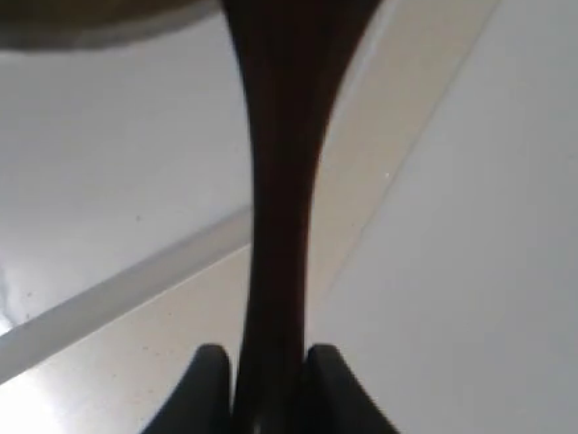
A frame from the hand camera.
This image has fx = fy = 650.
**What distance separates point <456, 191> from the camera?**
Point <456, 191> sits about 19.6 in away.

**How far off is point <515, 144> from whoever took this picture?**
Maybe 17.4 in.

**Give the 3D distance separating point <515, 144> and point <456, 191>.**
2.7 in

